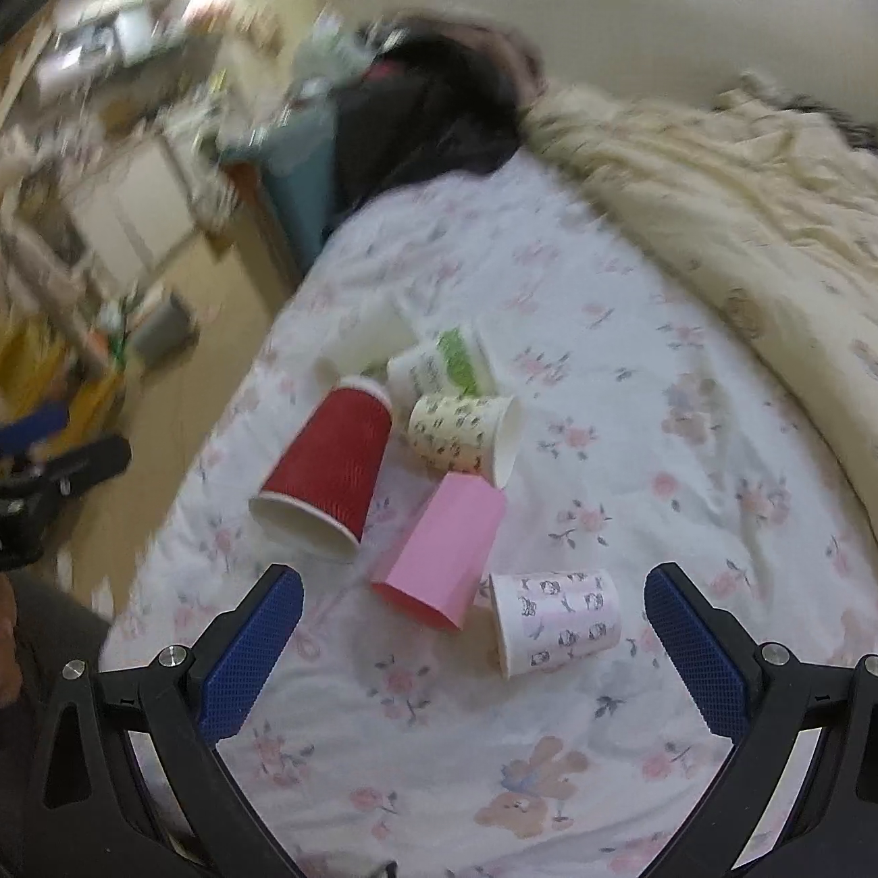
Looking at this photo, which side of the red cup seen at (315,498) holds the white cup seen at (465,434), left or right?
Right

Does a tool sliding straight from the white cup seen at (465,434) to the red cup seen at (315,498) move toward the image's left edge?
Yes

